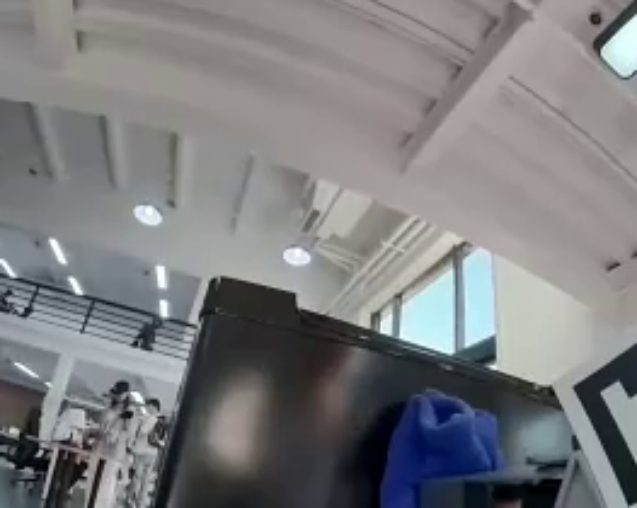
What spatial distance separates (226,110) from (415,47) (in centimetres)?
93.2

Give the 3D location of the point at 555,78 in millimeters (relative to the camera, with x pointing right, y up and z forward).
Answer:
(1126, 908, 1654)

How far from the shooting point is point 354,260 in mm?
7087

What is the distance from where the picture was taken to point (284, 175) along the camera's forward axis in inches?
244.93

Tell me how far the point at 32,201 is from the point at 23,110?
1654 mm

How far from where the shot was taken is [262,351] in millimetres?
239

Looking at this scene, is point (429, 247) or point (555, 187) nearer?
point (555, 187)

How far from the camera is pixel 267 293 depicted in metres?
0.264

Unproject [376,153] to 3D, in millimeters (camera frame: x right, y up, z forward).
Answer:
(310, 546, 2036)

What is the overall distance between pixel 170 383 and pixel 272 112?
4751 mm

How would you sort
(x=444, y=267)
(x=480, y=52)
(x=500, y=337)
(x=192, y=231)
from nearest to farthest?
(x=480, y=52), (x=500, y=337), (x=444, y=267), (x=192, y=231)

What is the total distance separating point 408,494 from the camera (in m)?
0.187

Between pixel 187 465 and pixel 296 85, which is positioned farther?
pixel 296 85

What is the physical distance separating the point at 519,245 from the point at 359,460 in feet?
7.797

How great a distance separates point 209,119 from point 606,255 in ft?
9.256

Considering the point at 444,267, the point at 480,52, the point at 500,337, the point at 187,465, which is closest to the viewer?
the point at 187,465

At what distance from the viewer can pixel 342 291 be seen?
7246 millimetres

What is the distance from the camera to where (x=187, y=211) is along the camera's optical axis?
6.769 m

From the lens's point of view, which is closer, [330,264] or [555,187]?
[555,187]

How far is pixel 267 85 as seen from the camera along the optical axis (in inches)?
76.22

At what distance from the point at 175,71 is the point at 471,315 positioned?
14.027ft

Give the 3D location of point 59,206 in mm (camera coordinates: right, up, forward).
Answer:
(-4614, 1106, 5973)

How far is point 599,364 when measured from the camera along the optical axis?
120 mm
